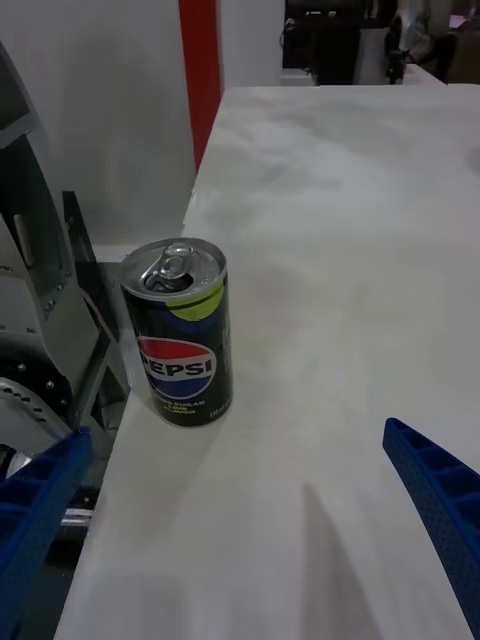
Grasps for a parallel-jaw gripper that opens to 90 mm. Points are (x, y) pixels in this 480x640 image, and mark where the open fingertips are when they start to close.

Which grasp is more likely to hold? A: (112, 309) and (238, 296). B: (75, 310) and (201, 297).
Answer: A

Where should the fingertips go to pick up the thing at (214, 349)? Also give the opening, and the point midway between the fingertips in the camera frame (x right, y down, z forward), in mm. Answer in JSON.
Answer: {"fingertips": [[104, 322], [247, 304]], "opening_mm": 74, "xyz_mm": [-30, -5, 204]}

